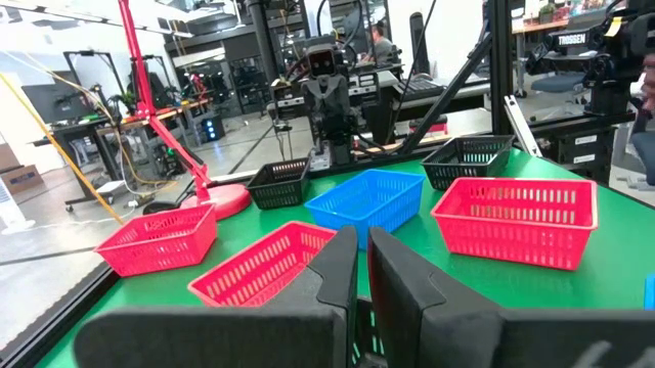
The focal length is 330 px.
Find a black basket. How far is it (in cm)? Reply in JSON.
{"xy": [474, 149], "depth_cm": 63.4}
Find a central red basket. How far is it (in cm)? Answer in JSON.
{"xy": [247, 280], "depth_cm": 37.7}
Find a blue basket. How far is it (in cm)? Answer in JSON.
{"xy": [369, 190], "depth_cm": 55.6}
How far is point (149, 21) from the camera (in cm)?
409.9
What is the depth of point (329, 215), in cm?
43.4
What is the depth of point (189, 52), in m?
4.59
